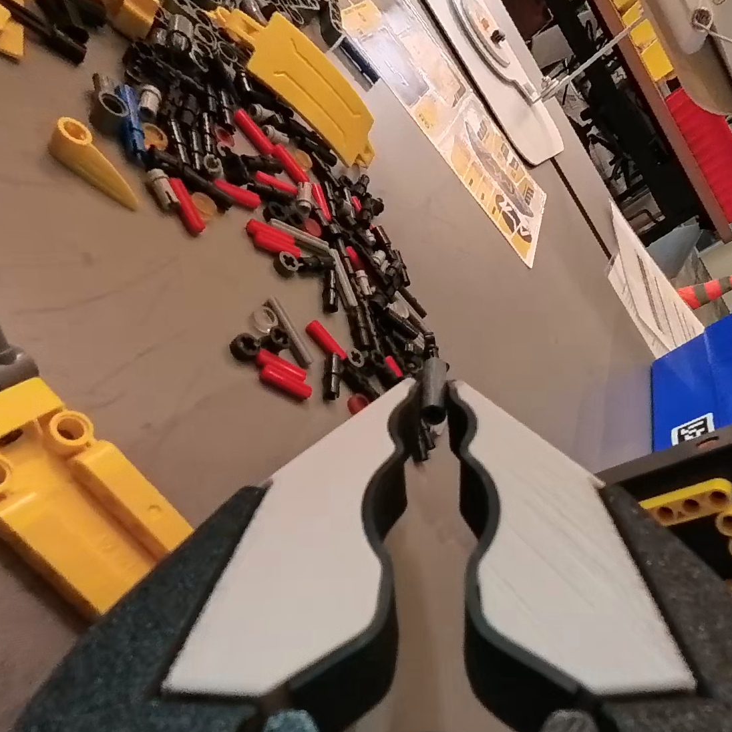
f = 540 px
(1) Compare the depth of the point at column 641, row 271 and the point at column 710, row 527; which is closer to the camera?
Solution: point at column 710, row 527
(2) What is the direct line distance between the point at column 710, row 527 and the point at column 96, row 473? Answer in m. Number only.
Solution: 0.163
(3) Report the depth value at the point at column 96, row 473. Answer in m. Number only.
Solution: 0.115
